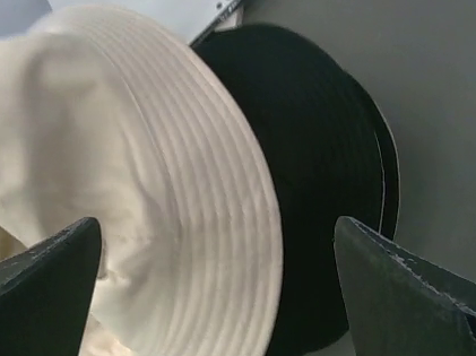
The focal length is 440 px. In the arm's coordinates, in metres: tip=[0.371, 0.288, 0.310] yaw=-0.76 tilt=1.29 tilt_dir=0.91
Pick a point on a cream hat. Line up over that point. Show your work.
Cream hat: at (93, 174)
Where the gripper would land: (267, 263)
Offset right in the picture ≈ -0.071 m
Offset up in the picture ≈ 0.037 m
Picture right, in the arm's axes = (cos(yaw), sin(yaw)) = (cos(-0.76), sin(-0.76)) = (0.725, -0.689)
Picture up, in the arm's axes = (-sin(yaw), cos(yaw)) = (0.689, 0.725)
Move = offset right × picture right + offset up × picture up = -0.071 × (0.725, -0.689) + 0.037 × (0.689, 0.725) = (-0.026, 0.076) m
Goal = tip + move = (0.371, 0.288) + (-0.026, 0.076) = (0.345, 0.364) m
Length of the move = √((-0.026)² + 0.076²) = 0.080 m
Lined up before the move (within 0.02 m)? 0.080 ≥ 0.02, so no
